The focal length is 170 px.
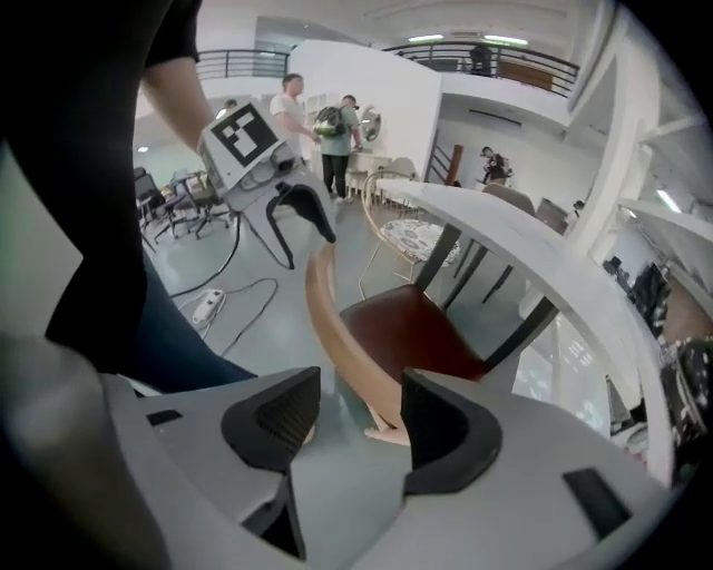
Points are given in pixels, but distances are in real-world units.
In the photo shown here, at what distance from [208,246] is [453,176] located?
4311mm

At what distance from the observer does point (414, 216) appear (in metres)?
2.43

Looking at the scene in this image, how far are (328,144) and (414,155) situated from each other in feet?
3.96

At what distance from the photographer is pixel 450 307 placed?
1.11 metres

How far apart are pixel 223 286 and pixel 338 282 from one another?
87.0 centimetres

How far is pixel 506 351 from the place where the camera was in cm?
32.4

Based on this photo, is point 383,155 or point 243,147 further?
point 383,155

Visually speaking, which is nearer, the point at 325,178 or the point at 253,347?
the point at 253,347

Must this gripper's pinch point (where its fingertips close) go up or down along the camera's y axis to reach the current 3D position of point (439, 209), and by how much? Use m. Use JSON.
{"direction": "up", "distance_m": 0.205}

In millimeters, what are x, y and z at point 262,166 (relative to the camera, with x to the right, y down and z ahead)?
(-103, -128, 145)

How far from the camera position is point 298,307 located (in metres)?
1.00

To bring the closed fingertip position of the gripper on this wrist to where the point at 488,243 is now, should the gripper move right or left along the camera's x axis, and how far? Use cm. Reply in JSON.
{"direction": "right", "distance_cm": 22.2}

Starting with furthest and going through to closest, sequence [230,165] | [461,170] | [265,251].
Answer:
[461,170]
[265,251]
[230,165]

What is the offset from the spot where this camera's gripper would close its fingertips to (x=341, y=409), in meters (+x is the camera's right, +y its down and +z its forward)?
(-0.067, 0.512, 0.552)

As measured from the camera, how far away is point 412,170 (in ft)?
6.71

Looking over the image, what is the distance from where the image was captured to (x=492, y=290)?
3.662 ft

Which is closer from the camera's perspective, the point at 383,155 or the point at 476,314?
the point at 476,314

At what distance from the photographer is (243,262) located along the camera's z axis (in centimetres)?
126.1

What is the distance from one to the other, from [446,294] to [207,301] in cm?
172.0

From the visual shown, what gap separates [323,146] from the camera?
1.81 metres

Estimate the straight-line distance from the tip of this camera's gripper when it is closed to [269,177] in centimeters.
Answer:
20.0

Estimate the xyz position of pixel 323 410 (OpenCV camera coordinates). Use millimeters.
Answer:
(-154, 566, 646)

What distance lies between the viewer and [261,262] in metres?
1.27

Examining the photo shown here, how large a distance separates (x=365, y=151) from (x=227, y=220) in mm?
2282

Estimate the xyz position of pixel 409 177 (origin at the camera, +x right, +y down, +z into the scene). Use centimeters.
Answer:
(73.6, -153.7, 210.4)

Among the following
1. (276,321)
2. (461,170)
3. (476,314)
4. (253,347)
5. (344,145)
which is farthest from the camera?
(461,170)

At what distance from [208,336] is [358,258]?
48.13 inches
